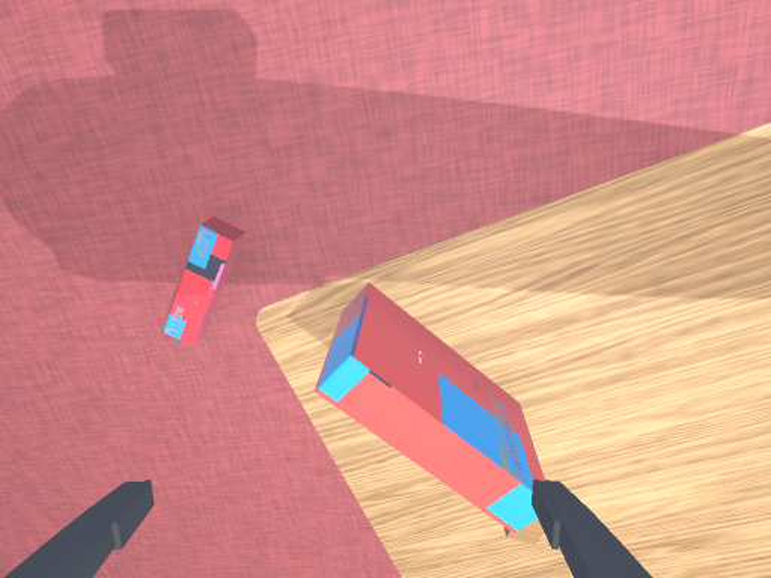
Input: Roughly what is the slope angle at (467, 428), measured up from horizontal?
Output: About 90 degrees
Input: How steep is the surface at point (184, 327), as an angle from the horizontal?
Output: About 0 degrees
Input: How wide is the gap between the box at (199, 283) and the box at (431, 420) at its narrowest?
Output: About 8.4 cm
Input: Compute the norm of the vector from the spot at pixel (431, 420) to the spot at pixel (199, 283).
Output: About 17.8 cm
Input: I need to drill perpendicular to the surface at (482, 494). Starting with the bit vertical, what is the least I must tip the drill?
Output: About 0 degrees
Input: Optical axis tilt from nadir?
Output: About 24 degrees
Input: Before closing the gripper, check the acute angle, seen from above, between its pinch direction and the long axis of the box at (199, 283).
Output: About 63 degrees
